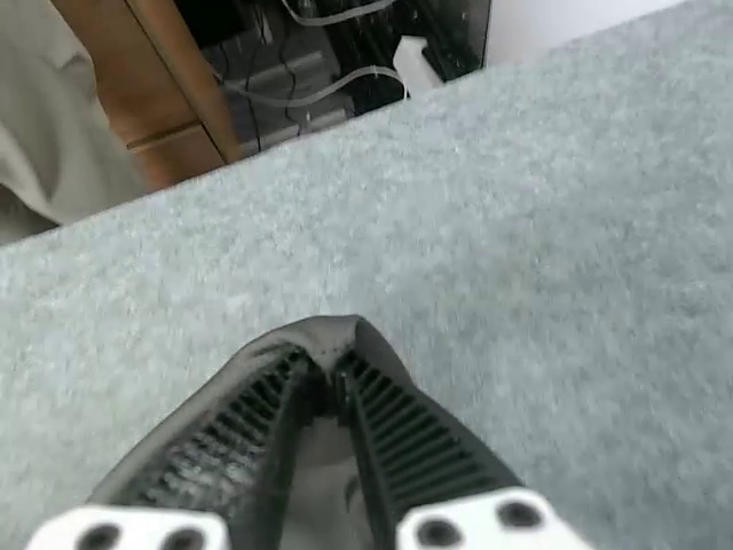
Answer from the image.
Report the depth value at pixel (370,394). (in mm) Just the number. 108
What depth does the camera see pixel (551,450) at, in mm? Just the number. 252
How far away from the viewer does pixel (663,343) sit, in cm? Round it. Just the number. 26
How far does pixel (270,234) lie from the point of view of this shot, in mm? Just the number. 332
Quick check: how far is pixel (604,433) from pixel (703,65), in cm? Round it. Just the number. 21
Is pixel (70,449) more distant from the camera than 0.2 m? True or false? True
